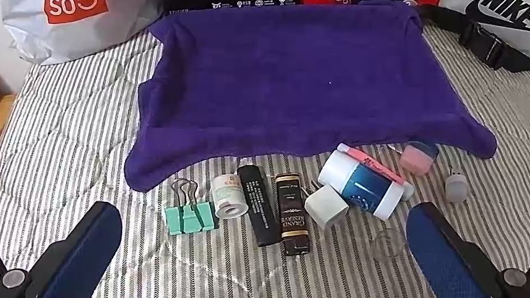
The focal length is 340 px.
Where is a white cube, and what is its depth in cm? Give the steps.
Position in the image: (326, 206)
Endpoints: (311, 217), (339, 195)
Size in the image = sqrt((339 - 311)^2 + (217 - 195)^2) = 36 px
Physical size: about 3.1 cm
Distance = focal length * physical size / size in the image = 340 * 3.1 / 36 = 29.3 cm
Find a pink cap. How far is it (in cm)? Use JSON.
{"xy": [418, 156], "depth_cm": 31.6}
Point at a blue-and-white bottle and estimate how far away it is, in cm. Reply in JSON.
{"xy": [362, 185], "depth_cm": 28.2}
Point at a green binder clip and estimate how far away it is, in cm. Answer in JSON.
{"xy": [189, 217], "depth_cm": 28.5}
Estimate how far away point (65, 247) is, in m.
0.08
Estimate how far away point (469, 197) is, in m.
0.30
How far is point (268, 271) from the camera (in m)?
0.26
